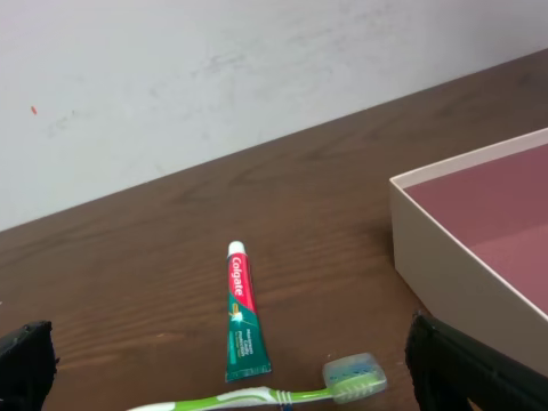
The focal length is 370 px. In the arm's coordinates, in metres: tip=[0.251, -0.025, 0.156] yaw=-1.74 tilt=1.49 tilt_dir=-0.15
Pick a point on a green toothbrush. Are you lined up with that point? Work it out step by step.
Green toothbrush: at (355, 380)
Going straight down, the gripper lands: below the picture
Error right in the picture ~ 0.046 m
Error up in the picture ~ 0.081 m
Picture right, in the arm's axes = (cos(yaw), sin(yaw)) = (cos(-1.74), sin(-1.74)) = (-0.168, -0.986)
Picture up, in the arm's axes = (-sin(yaw), cos(yaw)) = (0.986, -0.168)
Move = error right * picture right + error up * picture up = 0.046 * (-0.168, -0.986) + 0.081 * (0.986, -0.168) = (0.072, -0.059) m
New position = tip + move = (0.251, -0.025) + (0.072, -0.059) = (0.323, -0.084) m
Length of the move = sqrt(0.072**2 + (-0.059)**2) = 0.093 m
Lined up (within 0.02 m)? 0.093 >= 0.02, so no
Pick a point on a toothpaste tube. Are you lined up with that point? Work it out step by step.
Toothpaste tube: at (247, 364)
Going straight down, the gripper lands: below the picture
Error right in the picture ~ -0.025 m
Error up in the picture ~ 0.111 m
Picture right, in the arm's axes = (cos(yaw), sin(yaw)) = (cos(-1.74), sin(-1.74)) = (-0.168, -0.986)
Picture up, in the arm's axes = (-sin(yaw), cos(yaw)) = (0.986, -0.168)
Move = error right * picture right + error up * picture up = -0.025 * (-0.168, -0.986) + 0.111 * (0.986, -0.168) = (0.114, 0.006) m
New position = tip + move = (0.251, -0.025) + (0.114, 0.006) = (0.365, -0.019) m
Length of the move = sqrt(0.114**2 + 0.006**2) = 0.114 m
Lined up (within 0.02 m)? 0.114 >= 0.02, so no
